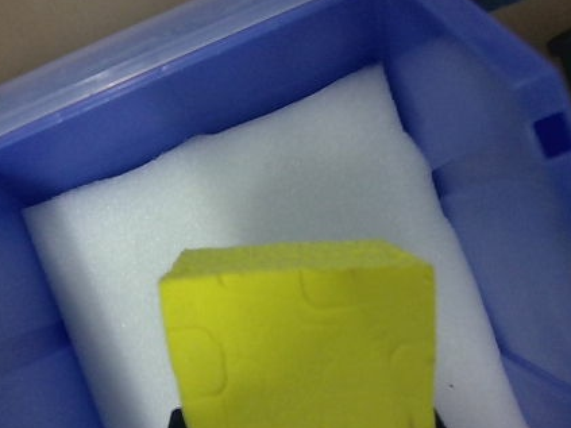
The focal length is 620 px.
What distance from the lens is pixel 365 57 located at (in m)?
0.27

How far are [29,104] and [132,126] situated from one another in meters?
0.04

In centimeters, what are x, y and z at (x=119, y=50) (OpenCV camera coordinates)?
(-6.9, -6.8, 25.6)

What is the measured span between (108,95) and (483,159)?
5.40 inches

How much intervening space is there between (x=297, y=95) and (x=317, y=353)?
0.17 meters

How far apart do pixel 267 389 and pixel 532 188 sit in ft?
0.31

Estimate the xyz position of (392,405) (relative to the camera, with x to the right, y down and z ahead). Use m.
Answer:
(0.022, 0.040, 0.133)

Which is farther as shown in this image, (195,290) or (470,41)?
(470,41)

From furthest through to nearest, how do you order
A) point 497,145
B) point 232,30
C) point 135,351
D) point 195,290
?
point 135,351
point 232,30
point 497,145
point 195,290

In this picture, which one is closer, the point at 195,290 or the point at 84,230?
the point at 195,290

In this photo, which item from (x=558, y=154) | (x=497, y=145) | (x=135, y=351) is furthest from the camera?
(x=135, y=351)

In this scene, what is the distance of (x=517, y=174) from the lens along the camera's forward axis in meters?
0.18

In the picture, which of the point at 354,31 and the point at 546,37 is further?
the point at 546,37

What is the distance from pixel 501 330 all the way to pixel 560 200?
0.11 meters

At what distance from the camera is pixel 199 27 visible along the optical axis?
0.776ft

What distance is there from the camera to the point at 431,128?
0.24 metres

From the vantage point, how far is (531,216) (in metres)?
0.18

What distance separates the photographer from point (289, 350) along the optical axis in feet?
0.43

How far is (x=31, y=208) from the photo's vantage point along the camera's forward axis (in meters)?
0.27

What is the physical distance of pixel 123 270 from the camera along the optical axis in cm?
27.5

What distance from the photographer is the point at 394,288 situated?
0.13 meters

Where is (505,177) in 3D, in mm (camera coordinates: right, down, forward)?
(66, -11, 191)

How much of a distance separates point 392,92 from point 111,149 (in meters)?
0.12
